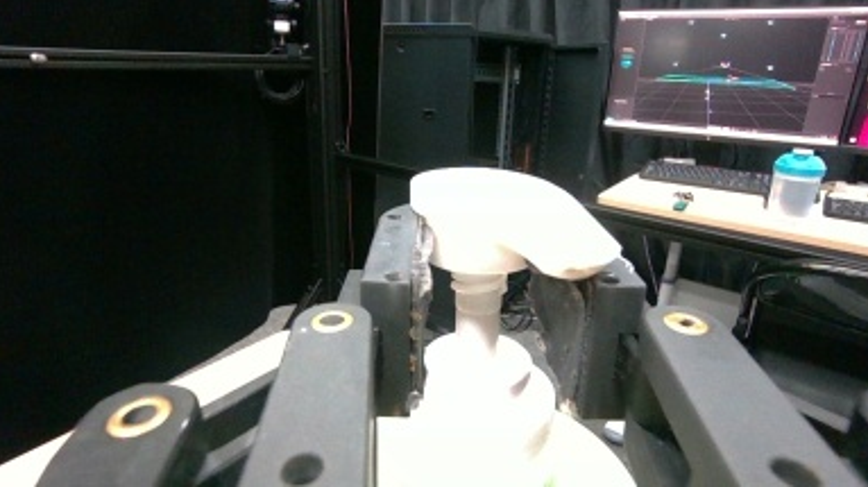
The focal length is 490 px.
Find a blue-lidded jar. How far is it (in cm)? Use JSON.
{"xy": [794, 182], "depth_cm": 101.1}
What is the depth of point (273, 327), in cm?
173.7
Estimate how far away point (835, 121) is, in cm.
125.6
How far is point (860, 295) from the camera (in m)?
0.952
